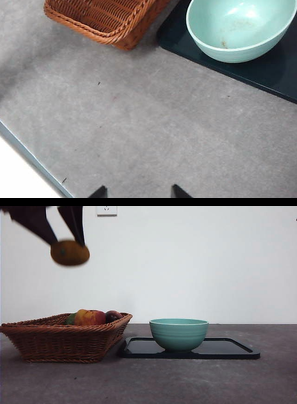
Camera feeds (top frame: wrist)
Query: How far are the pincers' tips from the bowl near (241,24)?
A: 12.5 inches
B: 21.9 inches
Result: A
